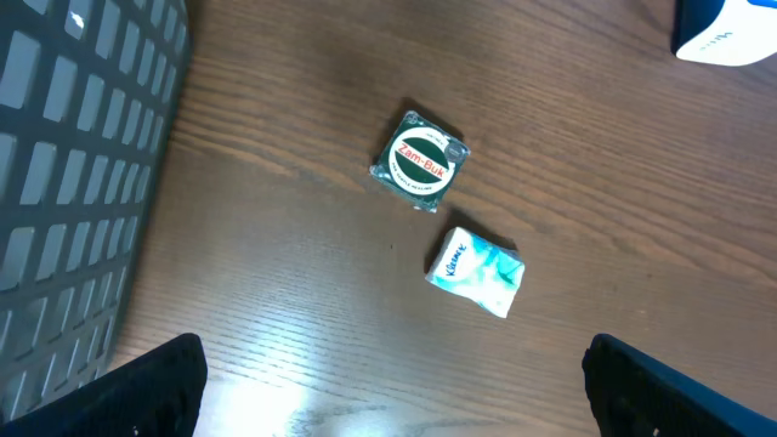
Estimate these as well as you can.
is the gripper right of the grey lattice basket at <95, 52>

yes

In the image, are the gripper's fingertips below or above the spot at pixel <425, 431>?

above

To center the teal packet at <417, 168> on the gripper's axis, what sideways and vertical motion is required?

right: 2.1 centimeters / down: 3.3 centimeters

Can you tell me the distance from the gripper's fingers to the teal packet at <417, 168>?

24.2 centimeters

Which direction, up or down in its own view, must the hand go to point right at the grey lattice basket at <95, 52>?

up

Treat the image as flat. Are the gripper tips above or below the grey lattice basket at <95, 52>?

below

